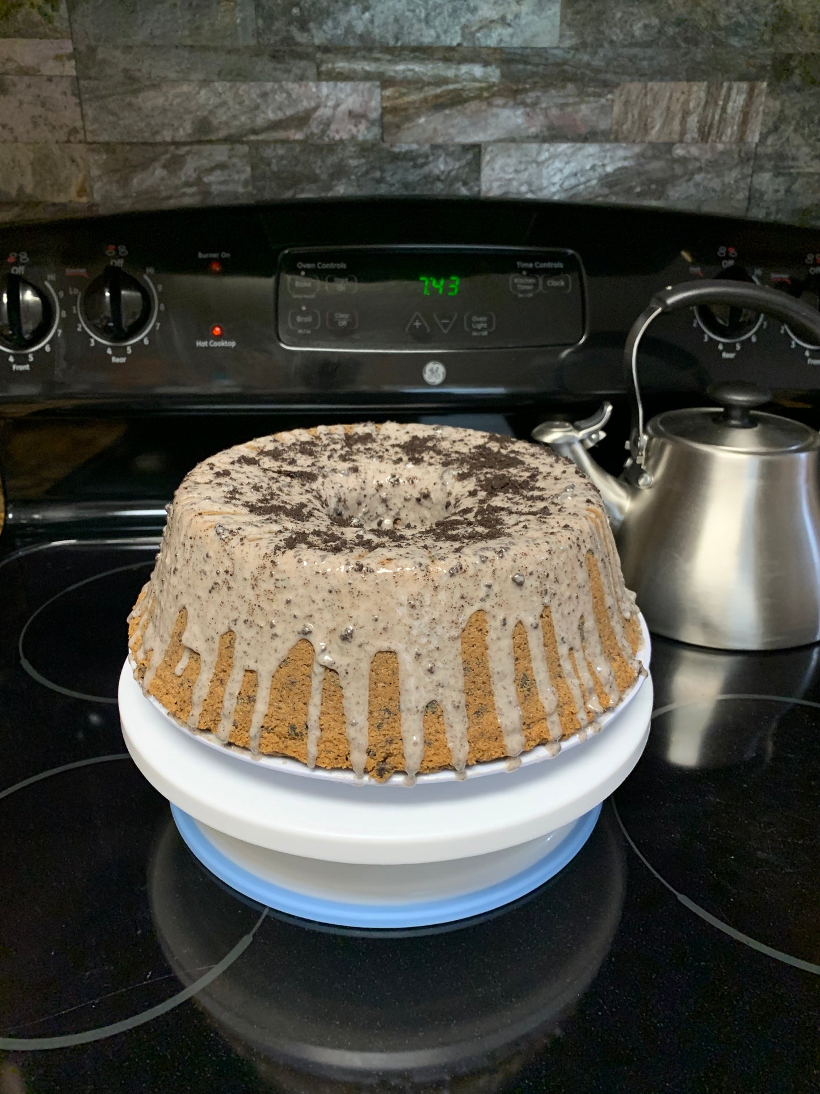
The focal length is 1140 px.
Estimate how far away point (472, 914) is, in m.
0.615
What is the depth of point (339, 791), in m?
0.582
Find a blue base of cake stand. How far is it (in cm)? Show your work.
Location: (384, 909)
Opposite edges: (193, 854), (548, 880)
Apparent size = √((548 − 193)² + (880 − 854)²) = 356 px
True size ≈ 19.4 cm
Depth = focal length × true size / apparent size = 1140 × 19.4 / 356 = 62.1 cm
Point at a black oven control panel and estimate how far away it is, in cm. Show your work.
Location: (428, 298)
Opposite edges: (277, 298), (583, 300)
Apparent size = √((583 − 277)² + (300 − 298)²) = 306 px
True size ≈ 24.2 cm
Depth = focal length × true size / apparent size = 1140 × 24.2 / 306 = 90.2 cm
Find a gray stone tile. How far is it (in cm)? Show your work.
Location: (228, 110)
Opposite edges: (84, 110), (377, 113)
Apparent size = √((377 − 84)² + (113 − 110)²) = 293 px
True size ≈ 23.1 cm
Depth = focal length × true size / apparent size = 1140 × 23.1 / 293 = 89.9 cm
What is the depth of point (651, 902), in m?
0.624
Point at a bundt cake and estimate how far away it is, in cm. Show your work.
Location: (387, 598)
Opposite edges: (138, 602), (632, 602)
Apparent size = 632 − 138 = 494 px
True size ≈ 26.0 cm
Depth = focal length × true size / apparent size = 1140 × 26.0 / 494 = 60.0 cm
